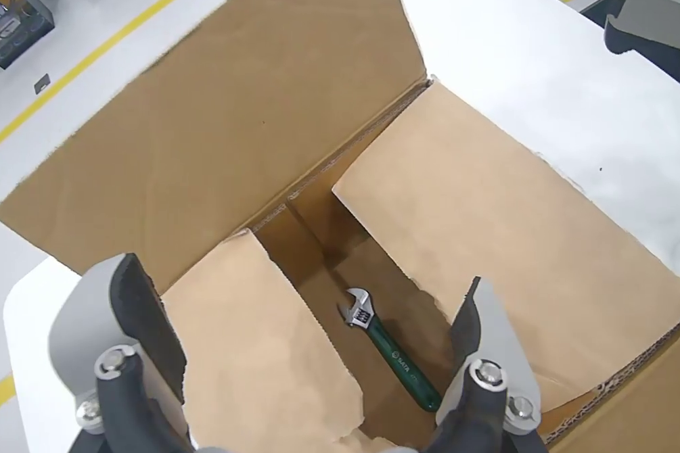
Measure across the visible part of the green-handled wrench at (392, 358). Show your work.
Actual size ≈ 13.6 cm
Edge pixels: (353, 302), (429, 411)
Apparent size = sqrt((429 - 353)^2 + (411 - 302)^2) = 133 px
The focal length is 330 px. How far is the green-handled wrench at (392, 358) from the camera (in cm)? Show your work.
Depth = focal length * actual size / apparent size = 330 * 13.6 / 133 = 33.7 cm
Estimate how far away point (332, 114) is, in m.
0.243
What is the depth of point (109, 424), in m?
0.067
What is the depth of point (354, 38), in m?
0.223
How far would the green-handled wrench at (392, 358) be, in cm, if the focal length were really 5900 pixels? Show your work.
Depth = focal length * actual size / apparent size = 5900 * 13.6 / 133 = 603.3 cm
